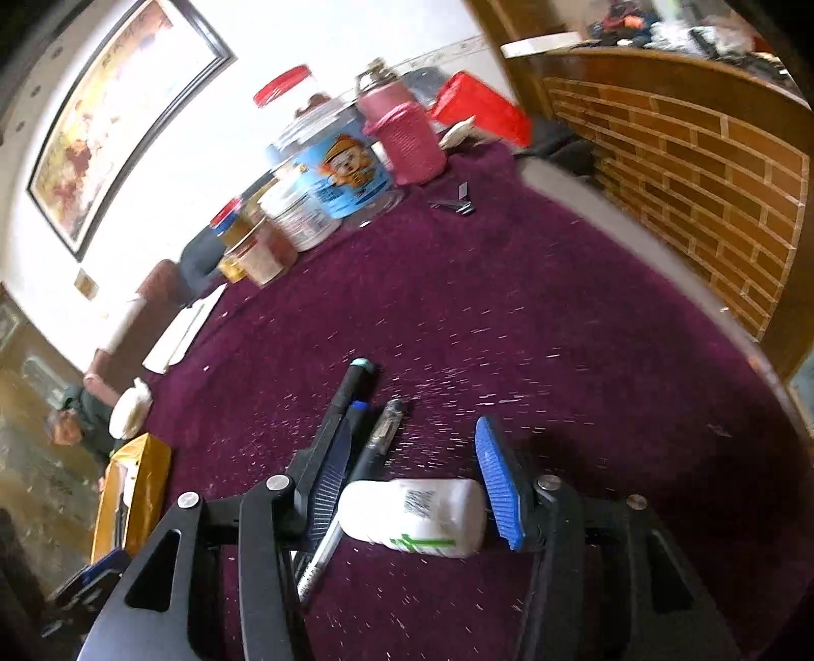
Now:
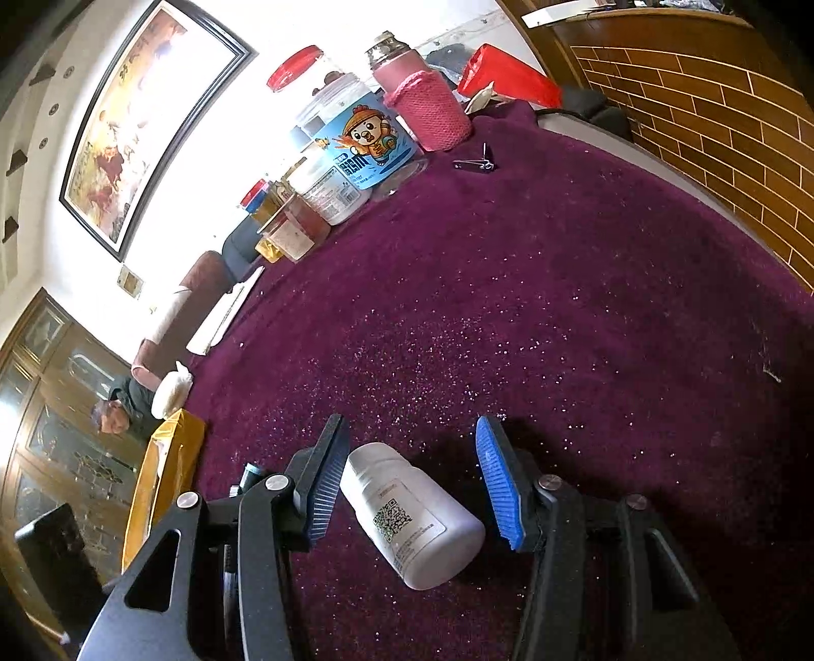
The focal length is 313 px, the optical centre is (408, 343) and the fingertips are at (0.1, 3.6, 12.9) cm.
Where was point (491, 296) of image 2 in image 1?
[472, 348]
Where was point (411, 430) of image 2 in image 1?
[403, 471]
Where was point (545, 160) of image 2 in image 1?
[524, 213]
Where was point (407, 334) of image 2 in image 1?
[390, 379]
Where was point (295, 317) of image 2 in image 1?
[265, 346]
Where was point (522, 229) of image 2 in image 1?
[500, 281]
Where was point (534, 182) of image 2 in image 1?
[512, 235]
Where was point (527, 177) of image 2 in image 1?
[505, 229]
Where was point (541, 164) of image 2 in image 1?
[520, 217]
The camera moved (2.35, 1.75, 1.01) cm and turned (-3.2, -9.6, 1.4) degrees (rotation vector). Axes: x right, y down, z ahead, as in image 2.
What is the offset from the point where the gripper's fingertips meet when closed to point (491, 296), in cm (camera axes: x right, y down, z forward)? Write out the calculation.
Match in image 1: (472, 348)
Lens distortion: small
With the camera's turn undone = (472, 348) rotated by (3.2, 9.6, -1.4) degrees = (529, 328)
Parallax in x = 529 - 491 = 38 px
Pixels from centre = 529 - 408 = 121 px
Depth = (focal length × move right - pixels from centre × move ahead) / parallax = (313 × 2.35 - 121 × 1.01) / 38 = (735.55 - 122.21) / 38 = 613.34 / 38 = 16.1 cm
Right of the camera ≈ 4.4 cm
Down from the camera ≈ -2.6 cm
From the fingertips = (right, down, depth) - fingertips = (4.4, -2.6, 16.1) - (0.1, 3.6, 12.9) = (4.3, -6.2, 3.2) cm
Would the fingertips close on that exact spot? no
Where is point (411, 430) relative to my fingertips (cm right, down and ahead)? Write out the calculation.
Match in image 1: (403, 471)
Lens distortion: small
With the camera's turn undone = (403, 471) rotated by (3.2, 9.6, -1.4) degrees = (458, 452)
Parallax in x = 458 - 411 = 47 px
Pixels from centre = 458 - 408 = 50 px
Depth = (focal length × move right - pixels from centre × move ahead) / parallax = (313 × 2.35 - 50 × 1.01) / 47 = (735.55 - 50.5) / 47 = 685.05 / 47 = 14.6 cm
Right of the camera = (x - centre x) × depth / focal length = (411 - 408) × 14.6 / 313 = 0.1 cm
Down from the camera = (y - centre y) × depth / focal length = (430 - 343) × 14.6 / 313 = 4.1 cm
From the fingertips = (right, down, depth) - fingertips = (0.1, 4.1, 14.6) - (0.1, 3.6, 12.9) = (0.0, 0.5, 1.7) cm
Would the fingertips close on that exact spot? maybe
